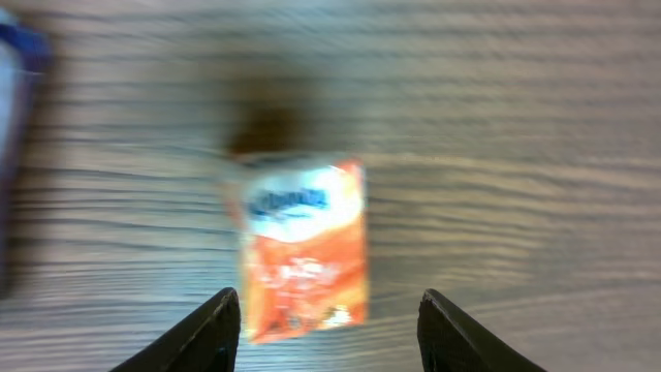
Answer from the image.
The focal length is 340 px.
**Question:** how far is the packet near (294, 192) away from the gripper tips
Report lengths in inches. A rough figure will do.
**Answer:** 2 inches.

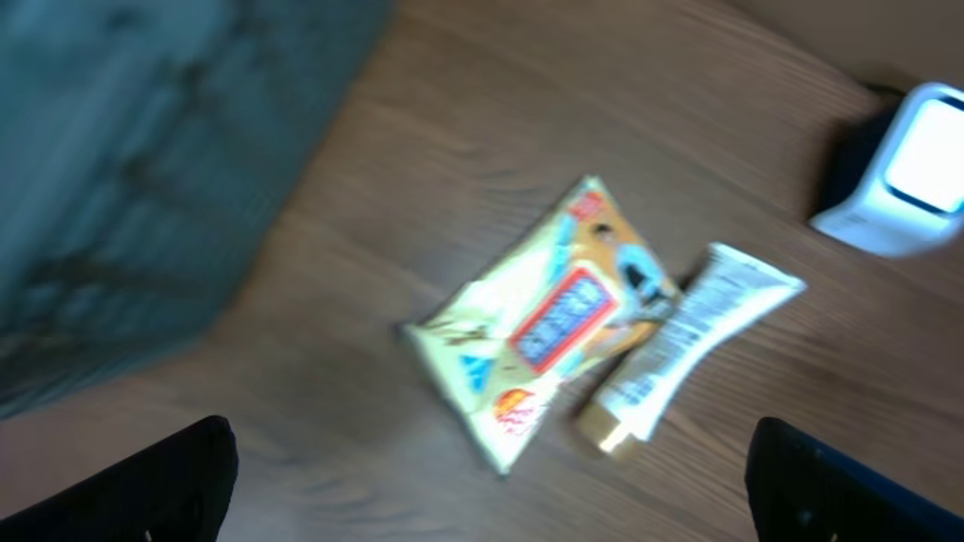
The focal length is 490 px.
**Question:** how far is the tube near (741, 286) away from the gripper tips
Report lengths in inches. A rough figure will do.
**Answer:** 14 inches.

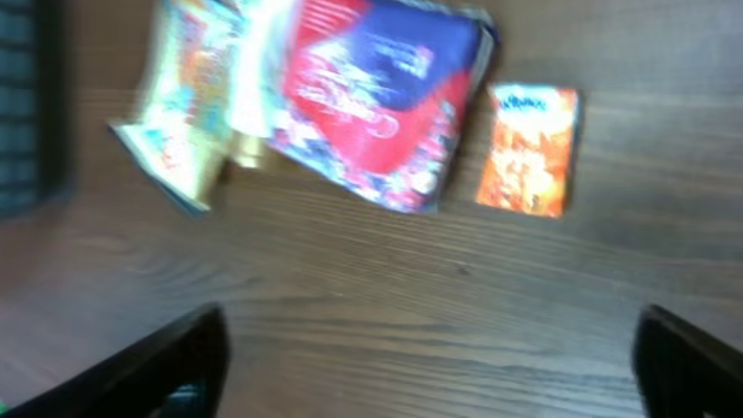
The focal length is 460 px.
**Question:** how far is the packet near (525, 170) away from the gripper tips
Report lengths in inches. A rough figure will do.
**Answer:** 7 inches.

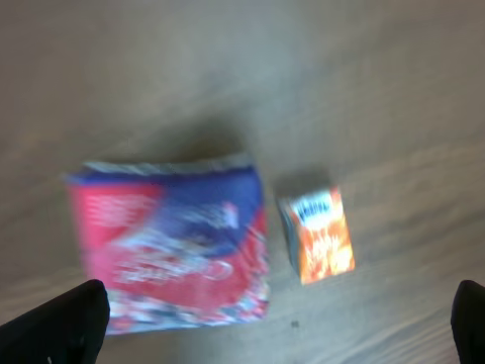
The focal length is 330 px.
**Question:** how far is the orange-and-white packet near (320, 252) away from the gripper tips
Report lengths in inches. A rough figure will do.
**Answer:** 7 inches.

